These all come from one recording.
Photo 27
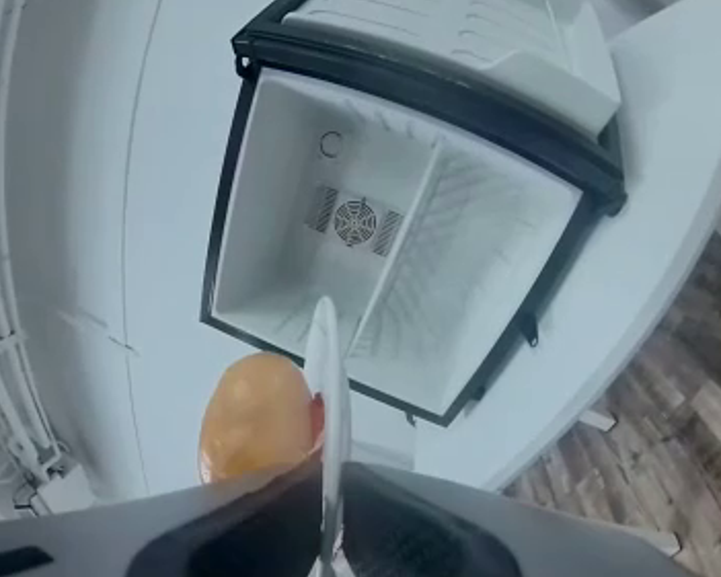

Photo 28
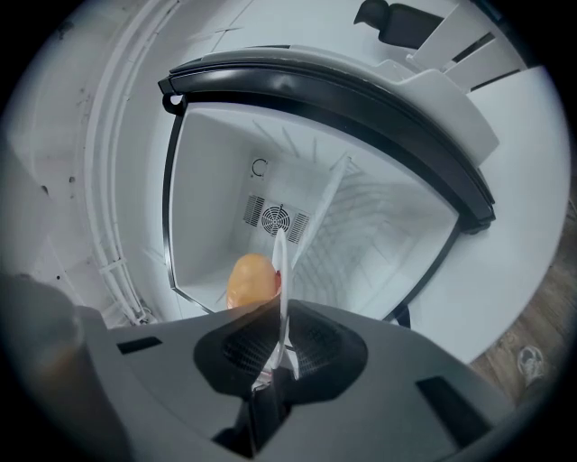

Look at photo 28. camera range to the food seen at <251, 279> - 14.6 centimeters
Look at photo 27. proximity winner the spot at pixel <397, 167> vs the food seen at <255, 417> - The food seen at <255, 417>
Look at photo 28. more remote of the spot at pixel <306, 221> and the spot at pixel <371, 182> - The spot at pixel <306, 221>
